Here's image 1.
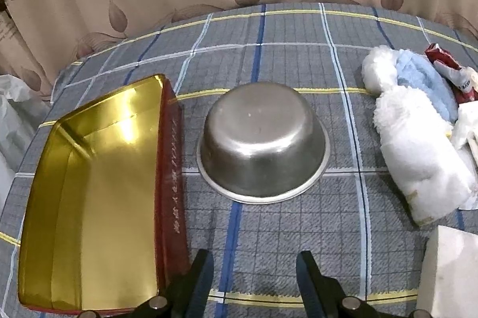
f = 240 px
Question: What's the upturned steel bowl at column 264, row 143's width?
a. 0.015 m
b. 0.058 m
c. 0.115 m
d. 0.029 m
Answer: c. 0.115 m

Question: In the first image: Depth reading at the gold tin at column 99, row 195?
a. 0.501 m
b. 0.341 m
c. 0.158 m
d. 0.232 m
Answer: d. 0.232 m

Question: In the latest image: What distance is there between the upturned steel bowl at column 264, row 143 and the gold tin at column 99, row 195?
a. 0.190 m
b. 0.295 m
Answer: a. 0.190 m

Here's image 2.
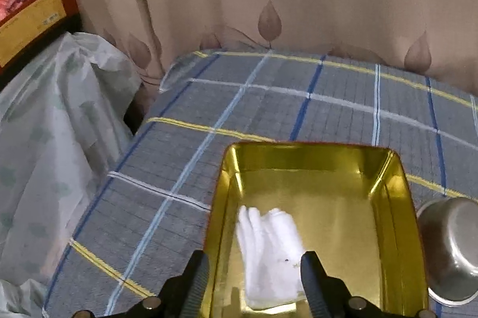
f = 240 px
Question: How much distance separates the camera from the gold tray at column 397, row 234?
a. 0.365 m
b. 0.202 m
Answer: b. 0.202 m

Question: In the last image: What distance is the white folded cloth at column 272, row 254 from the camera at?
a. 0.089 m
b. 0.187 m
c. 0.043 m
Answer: b. 0.187 m

